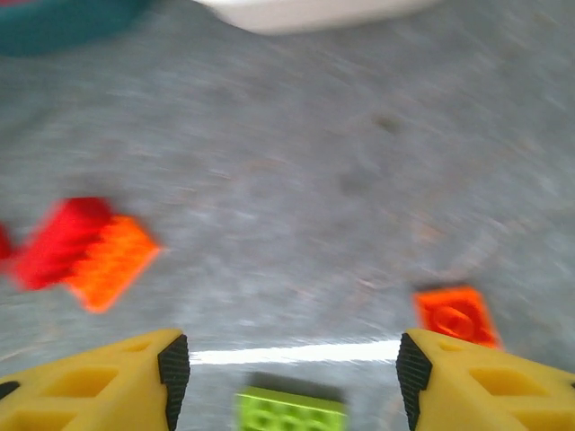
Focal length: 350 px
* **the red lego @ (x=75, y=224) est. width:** 29 mm
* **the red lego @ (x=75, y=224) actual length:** 69 mm
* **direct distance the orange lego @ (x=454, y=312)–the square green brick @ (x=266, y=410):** 124 mm
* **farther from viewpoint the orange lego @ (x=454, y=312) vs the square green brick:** The square green brick
